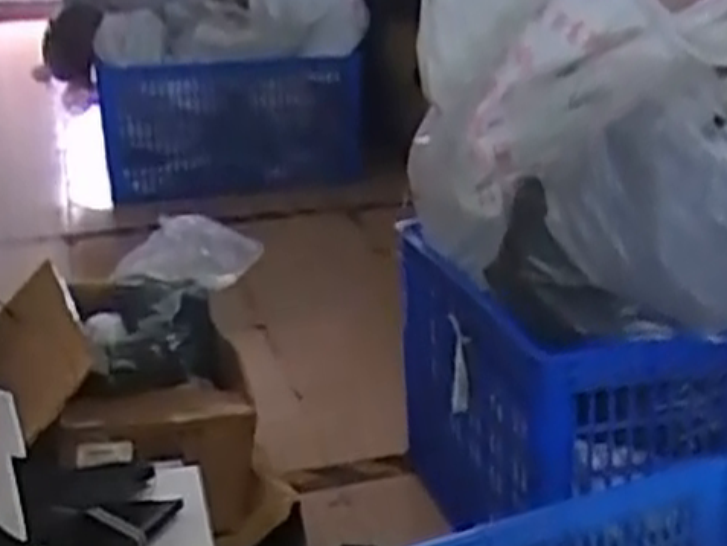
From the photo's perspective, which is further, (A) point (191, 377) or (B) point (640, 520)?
(A) point (191, 377)

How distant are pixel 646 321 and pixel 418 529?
1.022 m

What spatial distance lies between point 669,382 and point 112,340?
0.831 m

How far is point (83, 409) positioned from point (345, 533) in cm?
81.5

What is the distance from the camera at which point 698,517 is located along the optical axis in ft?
3.609

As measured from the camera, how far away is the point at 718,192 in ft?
4.560

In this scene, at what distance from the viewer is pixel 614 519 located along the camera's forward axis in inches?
41.70

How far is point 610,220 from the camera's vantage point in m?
1.450

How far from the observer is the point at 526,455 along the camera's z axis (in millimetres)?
1740

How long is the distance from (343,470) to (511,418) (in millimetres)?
550

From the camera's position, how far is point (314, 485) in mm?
2135

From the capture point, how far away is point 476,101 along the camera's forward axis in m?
1.830

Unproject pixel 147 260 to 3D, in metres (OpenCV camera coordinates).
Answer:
(-0.356, -0.022, 1.866)

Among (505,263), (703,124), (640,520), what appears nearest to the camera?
(640,520)

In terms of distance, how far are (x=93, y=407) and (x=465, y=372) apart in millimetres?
603

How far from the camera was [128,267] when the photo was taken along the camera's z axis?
182.3 cm

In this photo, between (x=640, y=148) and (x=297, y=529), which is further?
(x=297, y=529)

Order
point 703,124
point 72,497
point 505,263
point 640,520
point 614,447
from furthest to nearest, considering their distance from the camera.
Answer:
1. point 505,263
2. point 614,447
3. point 703,124
4. point 640,520
5. point 72,497

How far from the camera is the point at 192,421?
1.668 meters

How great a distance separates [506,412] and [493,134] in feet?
1.444

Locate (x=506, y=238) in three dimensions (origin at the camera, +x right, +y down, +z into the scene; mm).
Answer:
(225, -54, 1737)

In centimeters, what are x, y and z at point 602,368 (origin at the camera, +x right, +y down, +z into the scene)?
(32.9, 13.1, 151.7)

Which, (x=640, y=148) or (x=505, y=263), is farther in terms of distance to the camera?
(x=505, y=263)
